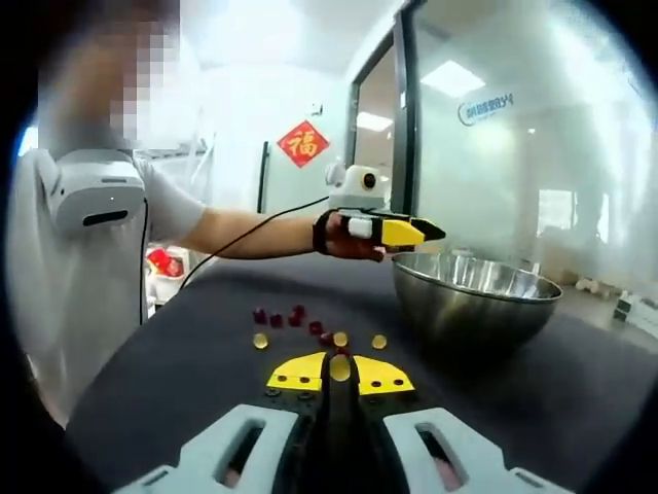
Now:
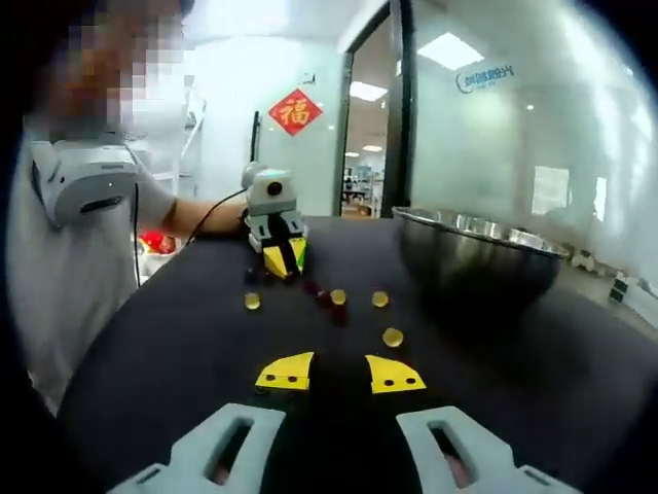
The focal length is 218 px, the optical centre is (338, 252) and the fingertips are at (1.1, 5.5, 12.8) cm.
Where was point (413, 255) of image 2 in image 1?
[410, 304]
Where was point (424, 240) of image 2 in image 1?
[420, 292]
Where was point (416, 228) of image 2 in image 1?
[413, 281]
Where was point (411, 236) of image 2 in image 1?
[408, 288]
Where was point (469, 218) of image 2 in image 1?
[468, 259]
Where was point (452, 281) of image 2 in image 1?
[446, 329]
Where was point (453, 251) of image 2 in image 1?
[447, 304]
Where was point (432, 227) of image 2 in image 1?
[427, 282]
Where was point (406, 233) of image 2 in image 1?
[404, 284]
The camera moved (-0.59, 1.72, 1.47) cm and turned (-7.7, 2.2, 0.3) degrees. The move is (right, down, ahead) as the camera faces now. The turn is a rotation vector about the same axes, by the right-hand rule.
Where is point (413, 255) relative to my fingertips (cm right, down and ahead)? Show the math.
Match in image 1: (410, 304)
Lens distortion: too large to triangulate
Estimated depth ≈ 17.7 cm
Right of the camera ≈ 6.3 cm
Down from the camera ≈ 0.3 cm
Offset = (right, down, depth) − fingertips = (6.3, 0.3, 17.7) − (1.1, 5.5, 12.8) = (5.2, -5.2, 4.9) cm
Between the fingers? no
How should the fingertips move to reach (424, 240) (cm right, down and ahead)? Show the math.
Match in image 1: (420, 292)
Lens distortion: too large to triangulate
Estimated depth ≈ 15.8 cm
Right of the camera ≈ 6.5 cm
Down from the camera ≈ -0.9 cm
Offset = (right, down, depth) − fingertips = (6.5, -0.9, 15.8) − (1.1, 5.5, 12.8) = (5.4, -6.4, 3.0) cm
Between the fingers? no
